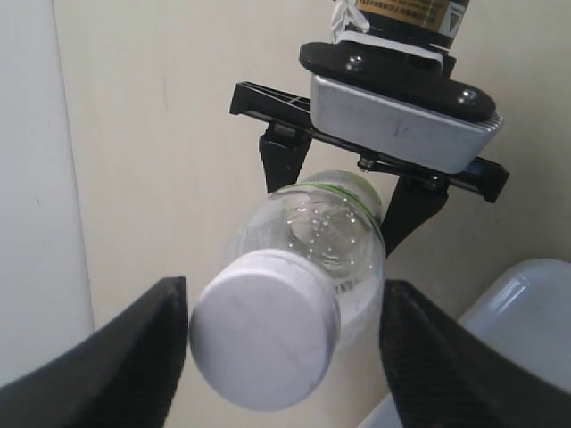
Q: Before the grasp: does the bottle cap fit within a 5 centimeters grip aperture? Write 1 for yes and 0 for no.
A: 1
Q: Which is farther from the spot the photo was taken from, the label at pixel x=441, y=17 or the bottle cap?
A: label
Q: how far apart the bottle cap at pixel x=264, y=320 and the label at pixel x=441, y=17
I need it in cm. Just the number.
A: 17.8
